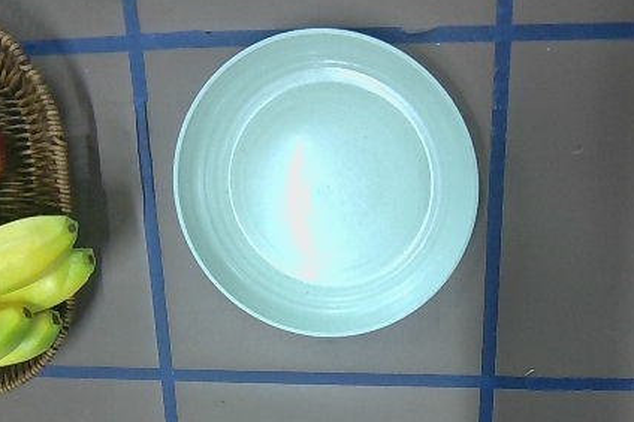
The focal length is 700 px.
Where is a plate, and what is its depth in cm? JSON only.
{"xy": [328, 172], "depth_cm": 46.6}
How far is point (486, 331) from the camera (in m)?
0.495
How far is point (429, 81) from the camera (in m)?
0.427
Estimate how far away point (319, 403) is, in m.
0.523
